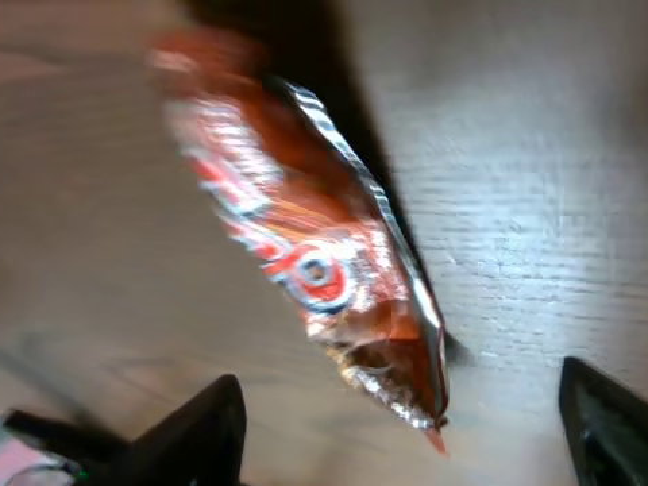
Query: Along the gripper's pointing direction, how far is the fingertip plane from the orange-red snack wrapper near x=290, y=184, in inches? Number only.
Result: 1.7
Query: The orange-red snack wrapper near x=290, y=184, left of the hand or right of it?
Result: left
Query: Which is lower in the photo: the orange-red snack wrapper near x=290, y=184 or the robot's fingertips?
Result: the robot's fingertips
